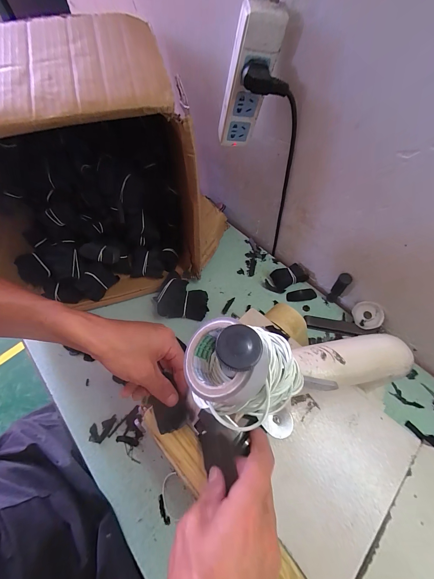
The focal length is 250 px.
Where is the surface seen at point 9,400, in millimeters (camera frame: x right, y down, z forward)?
(-1022, 548, 1215)

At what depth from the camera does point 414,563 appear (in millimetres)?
230

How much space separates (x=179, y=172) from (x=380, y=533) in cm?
60.7

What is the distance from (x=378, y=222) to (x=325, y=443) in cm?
31.1

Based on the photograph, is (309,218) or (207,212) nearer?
(309,218)

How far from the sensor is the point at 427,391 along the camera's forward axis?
1.436ft

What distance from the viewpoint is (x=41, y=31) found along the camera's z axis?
296 mm

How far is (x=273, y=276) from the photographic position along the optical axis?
0.55 metres

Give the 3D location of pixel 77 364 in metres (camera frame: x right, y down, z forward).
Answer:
(-0.270, 0.146, 0.477)

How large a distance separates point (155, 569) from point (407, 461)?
0.35 metres

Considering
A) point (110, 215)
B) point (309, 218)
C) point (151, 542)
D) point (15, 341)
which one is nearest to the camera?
point (151, 542)

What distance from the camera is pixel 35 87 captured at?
0.26 meters

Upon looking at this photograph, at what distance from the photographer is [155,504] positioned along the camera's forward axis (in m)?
0.37

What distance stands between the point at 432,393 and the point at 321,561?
354mm

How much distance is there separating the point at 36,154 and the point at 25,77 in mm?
292

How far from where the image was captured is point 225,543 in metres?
0.17

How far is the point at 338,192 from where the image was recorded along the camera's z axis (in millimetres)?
388

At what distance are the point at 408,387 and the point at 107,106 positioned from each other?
24.07 inches

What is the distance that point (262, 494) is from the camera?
195 millimetres

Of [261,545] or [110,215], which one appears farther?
[110,215]

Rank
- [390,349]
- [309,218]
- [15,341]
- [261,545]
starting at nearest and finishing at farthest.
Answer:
[261,545], [390,349], [309,218], [15,341]

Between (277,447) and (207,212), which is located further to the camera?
(207,212)

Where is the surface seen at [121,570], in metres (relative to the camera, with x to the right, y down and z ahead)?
(-0.125, 0.369, 0.324)
